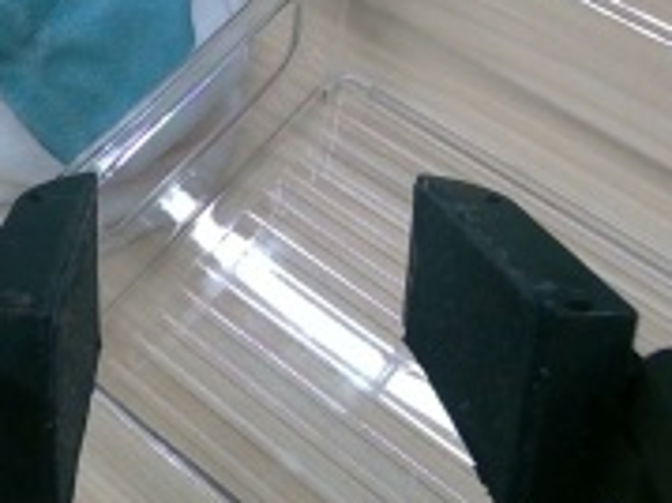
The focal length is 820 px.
Q: In terms of distance to the camera, which is greater: the surface at (x=482, y=129) or the surface at (x=444, y=230)? Reply in plain English.
A: From the camera's viewpoint, the farther of the surface at (x=482, y=129) and the surface at (x=444, y=230) is the surface at (x=482, y=129).
Q: hey which is further back, the surface at (x=377, y=219) or the surface at (x=50, y=407)
Reply in plain English.
A: Of the surface at (x=377, y=219) and the surface at (x=50, y=407), the one sitting further away is the surface at (x=377, y=219).
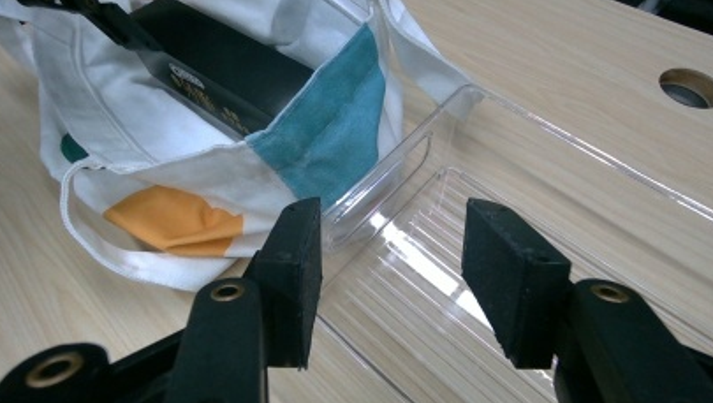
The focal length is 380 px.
Q: In terms of distance to the camera, which is greater: the surface at (x=388, y=317) or the surface at (x=481, y=196)? Reply in plain English.
A: From the camera's viewpoint, the farther of the surface at (x=388, y=317) and the surface at (x=481, y=196) is the surface at (x=481, y=196).
Q: hey which is further back, the surface at (x=370, y=134) or the surface at (x=685, y=111)
Reply in plain English.
A: Of the surface at (x=370, y=134) and the surface at (x=685, y=111), the one sitting further away is the surface at (x=685, y=111).
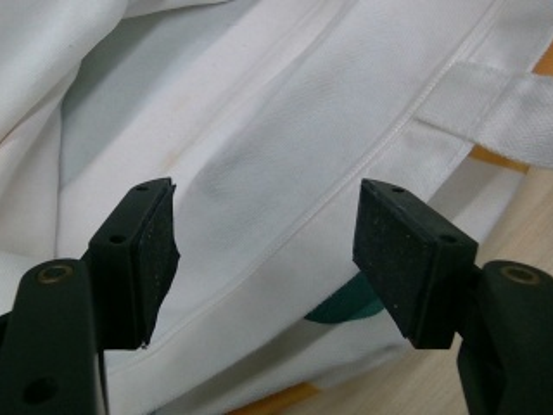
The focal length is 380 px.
Q: In terms of distance to the camera, which is greater: the strap at (x=514, y=125) or the surface at (x=16, y=104)? Reply in plain English.
A: From the camera's viewpoint, the farther of the strap at (x=514, y=125) and the surface at (x=16, y=104) is the surface at (x=16, y=104).
Q: hey which is further back, the surface at (x=529, y=49) or the surface at (x=201, y=196)
Reply in plain English.
A: Of the surface at (x=529, y=49) and the surface at (x=201, y=196), the one sitting further away is the surface at (x=201, y=196).
